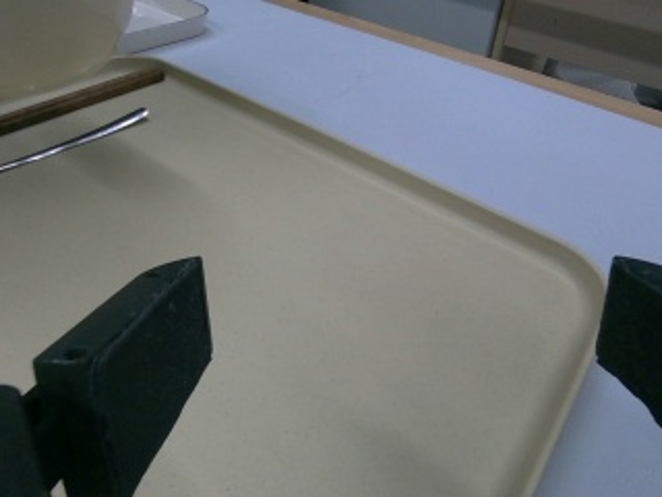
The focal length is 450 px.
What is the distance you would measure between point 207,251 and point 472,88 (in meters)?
0.274

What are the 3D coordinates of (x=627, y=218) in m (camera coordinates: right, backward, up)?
(0.171, -0.245, 0.017)

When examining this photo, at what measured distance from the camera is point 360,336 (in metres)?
0.182

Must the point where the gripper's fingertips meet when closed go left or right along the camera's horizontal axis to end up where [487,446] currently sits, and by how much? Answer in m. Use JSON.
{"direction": "right", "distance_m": 0.035}

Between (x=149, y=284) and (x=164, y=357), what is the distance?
13 mm

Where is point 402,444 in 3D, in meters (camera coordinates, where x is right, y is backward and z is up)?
(0.024, -0.149, -0.066)

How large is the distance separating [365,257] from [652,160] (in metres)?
0.229

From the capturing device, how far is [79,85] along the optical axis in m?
0.341

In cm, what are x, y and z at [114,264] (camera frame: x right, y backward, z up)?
(-9.7, -21.0, -0.7)

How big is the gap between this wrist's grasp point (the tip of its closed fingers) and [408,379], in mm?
71

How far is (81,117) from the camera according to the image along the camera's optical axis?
0.309 metres

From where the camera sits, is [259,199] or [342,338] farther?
[259,199]

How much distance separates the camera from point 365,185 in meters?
0.259

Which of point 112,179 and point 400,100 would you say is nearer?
point 112,179

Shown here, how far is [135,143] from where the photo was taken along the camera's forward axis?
0.286 metres

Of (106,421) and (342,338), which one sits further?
(342,338)

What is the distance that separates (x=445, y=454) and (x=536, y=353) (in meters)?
0.059

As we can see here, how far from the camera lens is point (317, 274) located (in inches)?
8.16

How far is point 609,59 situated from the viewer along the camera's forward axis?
1.188m

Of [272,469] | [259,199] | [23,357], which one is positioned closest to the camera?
[272,469]

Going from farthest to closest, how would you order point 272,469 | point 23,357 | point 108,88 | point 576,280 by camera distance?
point 108,88, point 576,280, point 23,357, point 272,469

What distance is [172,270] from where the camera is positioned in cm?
8.5

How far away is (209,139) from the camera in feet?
0.957

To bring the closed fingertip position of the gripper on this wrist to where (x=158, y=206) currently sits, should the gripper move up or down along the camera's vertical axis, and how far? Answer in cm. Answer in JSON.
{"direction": "up", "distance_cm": 2.9}

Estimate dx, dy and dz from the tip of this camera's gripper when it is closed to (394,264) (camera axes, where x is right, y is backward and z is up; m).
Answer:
(0.013, -0.101, -0.001)

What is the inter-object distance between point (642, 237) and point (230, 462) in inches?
9.16

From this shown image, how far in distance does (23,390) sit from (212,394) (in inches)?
2.52
